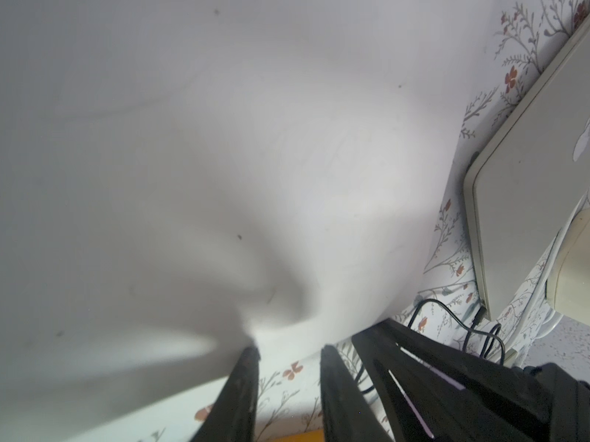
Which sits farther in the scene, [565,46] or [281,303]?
[565,46]

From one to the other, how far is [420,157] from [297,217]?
0.057 meters

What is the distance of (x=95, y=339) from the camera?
2.49 inches

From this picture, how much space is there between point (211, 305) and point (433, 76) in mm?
104

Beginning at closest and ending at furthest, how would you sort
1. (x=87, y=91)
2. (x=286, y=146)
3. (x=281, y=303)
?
(x=87, y=91)
(x=286, y=146)
(x=281, y=303)

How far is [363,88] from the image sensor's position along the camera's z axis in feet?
0.242

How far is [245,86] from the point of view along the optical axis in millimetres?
59

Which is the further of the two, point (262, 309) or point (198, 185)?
point (262, 309)

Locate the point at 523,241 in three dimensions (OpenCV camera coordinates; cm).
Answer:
(19.7, 1.6, 21.2)

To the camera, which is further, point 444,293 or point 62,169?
point 444,293

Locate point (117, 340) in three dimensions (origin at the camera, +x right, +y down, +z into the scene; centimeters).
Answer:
(-4.7, 3.0, 6.6)

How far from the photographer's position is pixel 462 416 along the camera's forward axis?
64 millimetres

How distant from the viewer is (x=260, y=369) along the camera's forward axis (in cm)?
10.0

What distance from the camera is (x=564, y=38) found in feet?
0.505

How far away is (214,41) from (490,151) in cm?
16.1

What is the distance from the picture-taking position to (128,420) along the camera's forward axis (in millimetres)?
76

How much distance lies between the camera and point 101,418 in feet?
0.235

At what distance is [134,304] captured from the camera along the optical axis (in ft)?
0.214

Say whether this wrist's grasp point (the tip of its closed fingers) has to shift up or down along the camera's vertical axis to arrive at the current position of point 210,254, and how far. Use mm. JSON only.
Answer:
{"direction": "up", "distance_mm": 41}

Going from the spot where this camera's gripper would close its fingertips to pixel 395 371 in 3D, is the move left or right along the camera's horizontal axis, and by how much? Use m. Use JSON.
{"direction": "right", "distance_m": 0.047}

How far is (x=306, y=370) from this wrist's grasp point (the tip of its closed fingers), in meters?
0.043

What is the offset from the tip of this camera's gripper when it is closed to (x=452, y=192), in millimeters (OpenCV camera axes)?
(92, -66, 49)

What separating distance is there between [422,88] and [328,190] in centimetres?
4.8

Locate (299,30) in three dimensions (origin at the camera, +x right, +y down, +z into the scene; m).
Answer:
(0.001, -0.044, 0.060)

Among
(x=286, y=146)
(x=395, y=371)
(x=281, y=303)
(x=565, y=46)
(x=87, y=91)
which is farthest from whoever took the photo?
(x=565, y=46)

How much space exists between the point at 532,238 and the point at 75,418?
1.041ft
